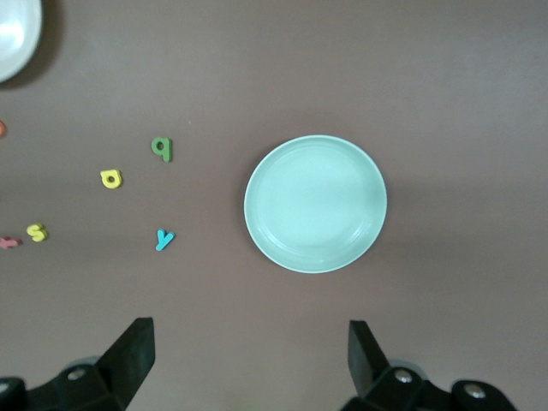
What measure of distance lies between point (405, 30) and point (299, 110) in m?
0.170

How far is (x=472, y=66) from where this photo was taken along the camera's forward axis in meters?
0.440

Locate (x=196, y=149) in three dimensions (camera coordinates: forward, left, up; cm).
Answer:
(46.4, 11.1, 8.0)

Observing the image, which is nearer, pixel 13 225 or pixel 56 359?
pixel 13 225

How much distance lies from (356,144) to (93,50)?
1.220 ft

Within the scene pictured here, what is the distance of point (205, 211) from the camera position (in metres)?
0.488

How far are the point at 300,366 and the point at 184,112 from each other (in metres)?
0.449

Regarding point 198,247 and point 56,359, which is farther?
point 56,359

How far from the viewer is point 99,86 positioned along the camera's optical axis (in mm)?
440

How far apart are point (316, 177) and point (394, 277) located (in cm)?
20.6

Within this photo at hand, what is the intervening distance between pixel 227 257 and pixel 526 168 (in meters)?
0.459

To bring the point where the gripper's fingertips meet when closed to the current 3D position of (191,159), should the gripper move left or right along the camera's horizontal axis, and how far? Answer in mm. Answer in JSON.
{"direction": "left", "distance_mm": 109}

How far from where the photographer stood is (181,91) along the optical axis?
443 millimetres

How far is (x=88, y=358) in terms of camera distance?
21.68 inches

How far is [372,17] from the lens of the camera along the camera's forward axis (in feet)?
1.389

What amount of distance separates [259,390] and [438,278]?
1.177 ft

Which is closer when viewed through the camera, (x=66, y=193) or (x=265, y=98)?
(x=265, y=98)

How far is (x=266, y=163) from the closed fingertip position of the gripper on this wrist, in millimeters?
311

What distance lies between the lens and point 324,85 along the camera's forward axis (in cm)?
44.4

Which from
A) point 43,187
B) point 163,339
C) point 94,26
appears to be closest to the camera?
point 94,26

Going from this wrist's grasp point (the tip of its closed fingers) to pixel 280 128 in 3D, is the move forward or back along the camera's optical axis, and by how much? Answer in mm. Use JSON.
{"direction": "forward", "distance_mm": 295}

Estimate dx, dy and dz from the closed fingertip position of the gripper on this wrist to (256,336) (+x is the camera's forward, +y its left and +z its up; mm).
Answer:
(382, 22, -155)

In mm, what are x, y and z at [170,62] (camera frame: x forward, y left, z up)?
(434, 139, 190)

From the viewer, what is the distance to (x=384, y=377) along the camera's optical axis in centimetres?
10.5

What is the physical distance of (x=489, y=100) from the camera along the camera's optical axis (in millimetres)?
452

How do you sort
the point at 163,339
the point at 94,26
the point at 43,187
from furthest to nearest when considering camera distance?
the point at 163,339 > the point at 43,187 > the point at 94,26

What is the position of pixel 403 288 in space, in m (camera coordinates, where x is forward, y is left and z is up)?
(0.525, -0.203, -0.129)
